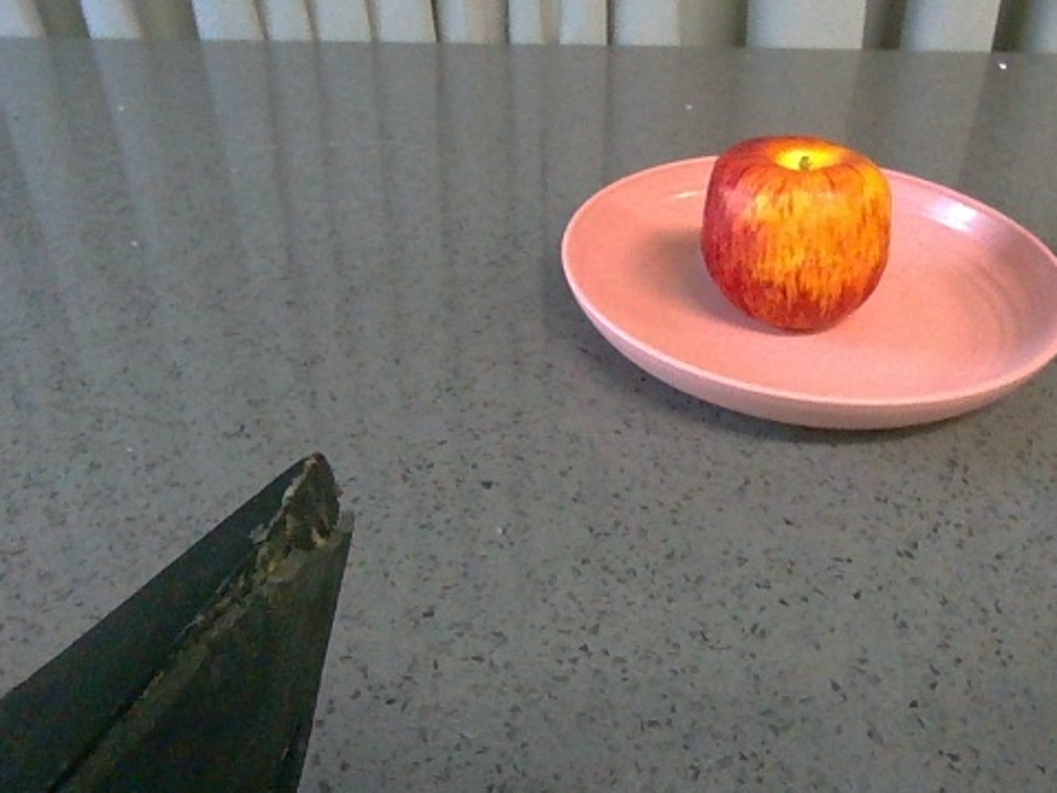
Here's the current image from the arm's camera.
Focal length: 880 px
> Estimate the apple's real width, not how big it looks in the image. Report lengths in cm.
6.7 centimeters
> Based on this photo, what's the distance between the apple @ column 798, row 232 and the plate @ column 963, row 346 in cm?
8.5 centimeters
